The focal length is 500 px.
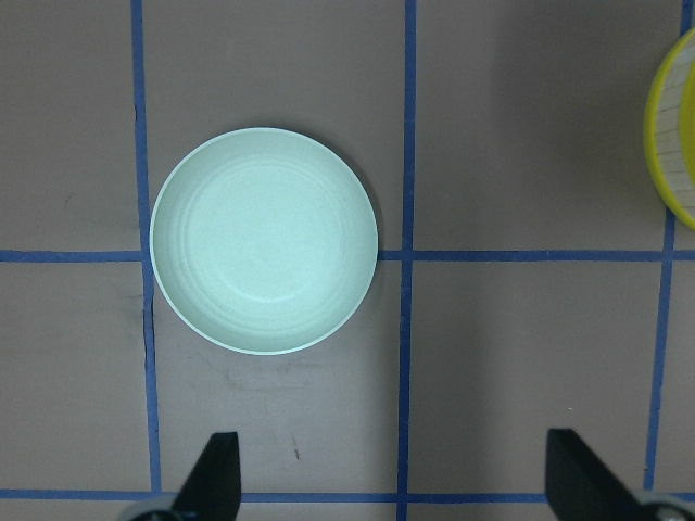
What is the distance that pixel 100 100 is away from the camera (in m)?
0.455

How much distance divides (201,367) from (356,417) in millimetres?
157

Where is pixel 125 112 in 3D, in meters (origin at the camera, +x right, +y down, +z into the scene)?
(-0.206, -0.134, 0.456)

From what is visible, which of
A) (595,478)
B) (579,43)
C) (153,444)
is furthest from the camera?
(153,444)

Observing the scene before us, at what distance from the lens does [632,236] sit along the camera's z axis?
0.465m

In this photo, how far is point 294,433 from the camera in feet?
1.608

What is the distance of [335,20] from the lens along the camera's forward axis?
0.446 meters

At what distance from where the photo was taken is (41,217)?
46.7 cm

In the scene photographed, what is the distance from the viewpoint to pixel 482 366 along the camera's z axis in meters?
0.481

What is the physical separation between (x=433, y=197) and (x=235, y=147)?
184 millimetres

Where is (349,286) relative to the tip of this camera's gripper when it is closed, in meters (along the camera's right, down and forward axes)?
(-0.015, -0.034, 0.302)

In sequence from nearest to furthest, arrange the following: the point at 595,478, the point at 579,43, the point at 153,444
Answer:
the point at 595,478, the point at 579,43, the point at 153,444

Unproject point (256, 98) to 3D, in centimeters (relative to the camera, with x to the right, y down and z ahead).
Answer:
(-8.6, -14.6, 45.4)

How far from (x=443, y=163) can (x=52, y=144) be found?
0.359m

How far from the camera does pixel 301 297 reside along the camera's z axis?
0.472 m

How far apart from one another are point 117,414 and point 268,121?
0.318 meters

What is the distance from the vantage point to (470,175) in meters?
0.461

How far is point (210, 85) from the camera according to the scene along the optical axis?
453 millimetres

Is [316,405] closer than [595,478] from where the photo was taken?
No

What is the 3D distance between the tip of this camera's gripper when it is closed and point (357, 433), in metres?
0.348

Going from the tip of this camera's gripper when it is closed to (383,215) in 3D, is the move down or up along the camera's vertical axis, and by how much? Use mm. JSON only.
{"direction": "up", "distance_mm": 99}

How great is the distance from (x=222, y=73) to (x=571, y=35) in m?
0.314

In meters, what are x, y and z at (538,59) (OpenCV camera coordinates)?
(0.166, -0.179, 0.448)

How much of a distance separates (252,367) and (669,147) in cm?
41.8

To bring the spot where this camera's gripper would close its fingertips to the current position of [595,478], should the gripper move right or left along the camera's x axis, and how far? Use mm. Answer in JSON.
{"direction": "right", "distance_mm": 46}

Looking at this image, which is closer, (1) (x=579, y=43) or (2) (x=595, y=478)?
(2) (x=595, y=478)
